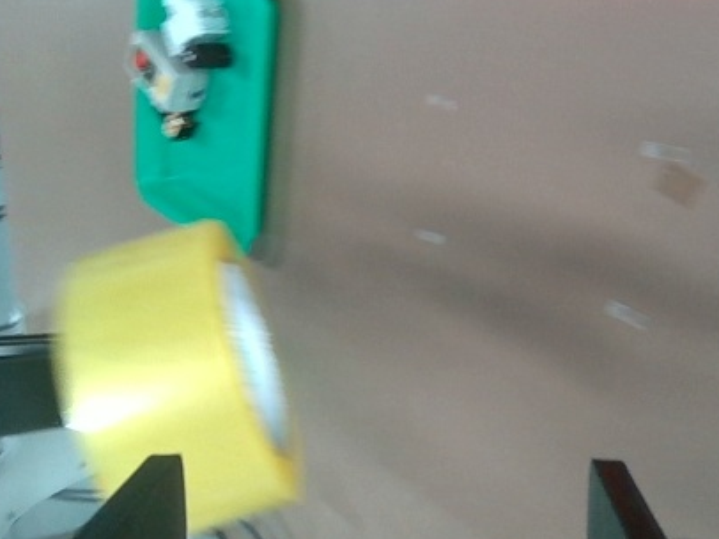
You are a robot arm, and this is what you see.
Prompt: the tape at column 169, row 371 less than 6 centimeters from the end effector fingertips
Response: Nope.

